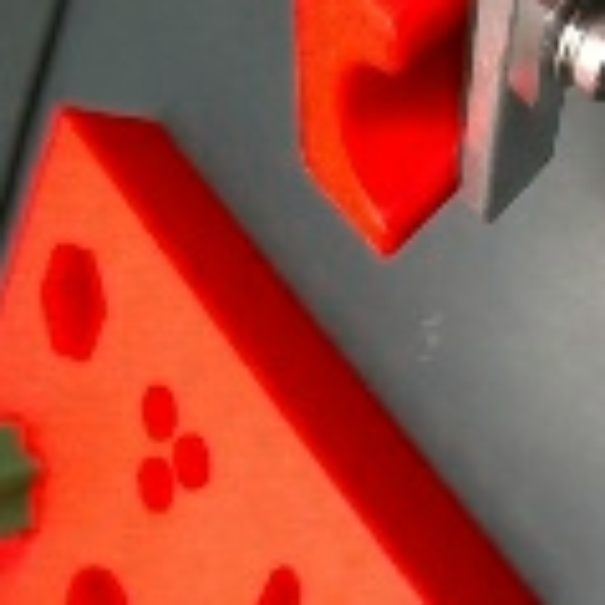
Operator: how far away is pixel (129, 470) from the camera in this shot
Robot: Along the camera's viewing axis, pixel (129, 470) is 31cm out.
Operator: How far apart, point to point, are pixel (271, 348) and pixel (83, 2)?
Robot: The straight-line distance between pixel (271, 348) and pixel (83, 2) is 19cm.
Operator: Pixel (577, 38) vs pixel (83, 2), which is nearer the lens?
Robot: Of pixel (577, 38) and pixel (83, 2), the lower depth value goes to pixel (577, 38).
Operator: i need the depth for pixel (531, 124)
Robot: Judging by eye, pixel (531, 124) is 13cm from the camera.
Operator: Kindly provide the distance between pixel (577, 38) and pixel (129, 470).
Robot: Pixel (129, 470) lies at a distance from pixel (577, 38) of about 24cm.
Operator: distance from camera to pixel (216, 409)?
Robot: Looking through the camera, pixel (216, 409) is about 28cm away.
